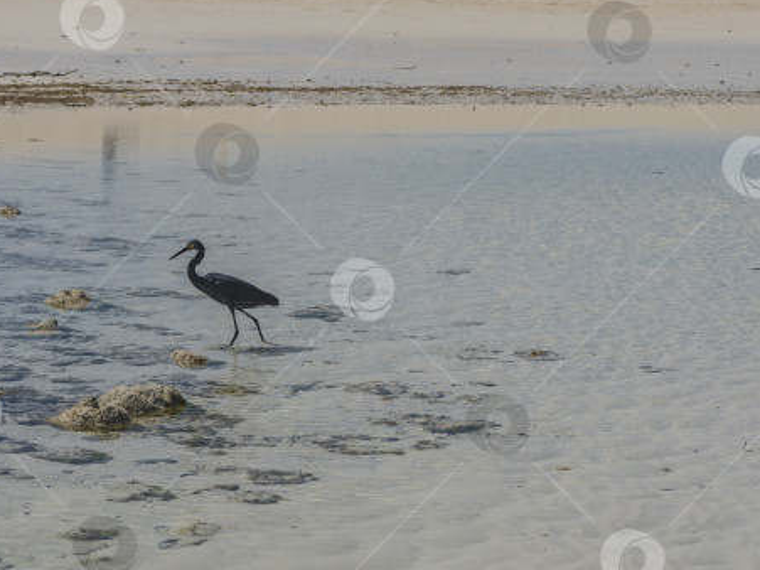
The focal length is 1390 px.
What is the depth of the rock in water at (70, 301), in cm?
1039.1
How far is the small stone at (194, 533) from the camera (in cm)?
615.6
